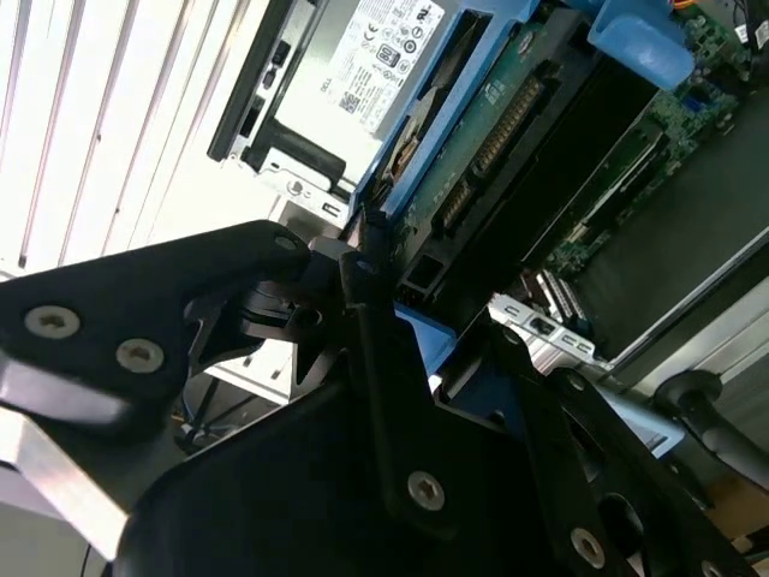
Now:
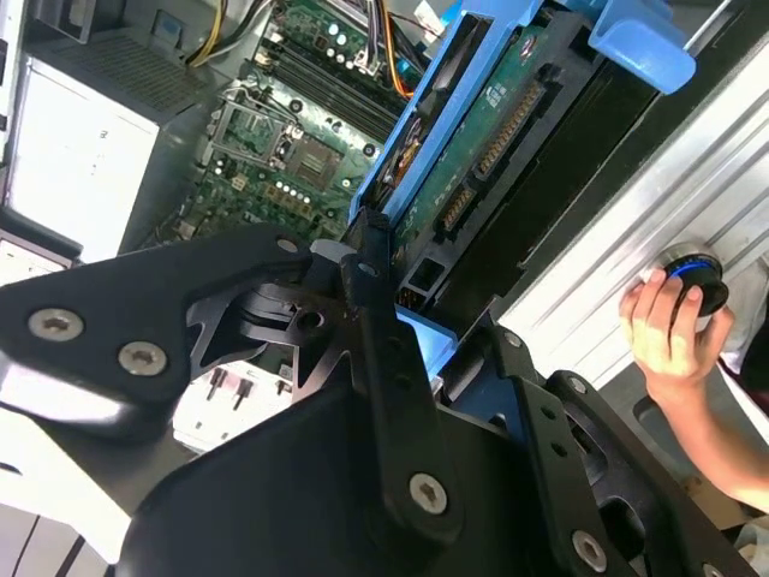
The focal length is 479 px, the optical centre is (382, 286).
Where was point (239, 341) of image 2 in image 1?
on the gripper
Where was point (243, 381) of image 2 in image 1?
hidden
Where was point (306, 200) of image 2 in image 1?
hidden
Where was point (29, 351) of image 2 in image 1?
on the gripper
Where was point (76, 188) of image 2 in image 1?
[367, 83]
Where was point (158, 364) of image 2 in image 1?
on the gripper
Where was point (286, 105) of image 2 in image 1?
hidden
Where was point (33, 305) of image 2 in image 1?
on the gripper
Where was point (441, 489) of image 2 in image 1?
on the gripper
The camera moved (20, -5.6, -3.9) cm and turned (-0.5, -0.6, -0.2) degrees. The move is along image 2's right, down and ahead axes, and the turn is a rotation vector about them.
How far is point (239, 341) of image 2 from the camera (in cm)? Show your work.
In image 1: it moves with the camera, so can't triangulate
Depth ≈ 10.2 cm
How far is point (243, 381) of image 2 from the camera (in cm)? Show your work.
In image 1: hidden, so can't triangulate
Depth ≈ 62.1 cm
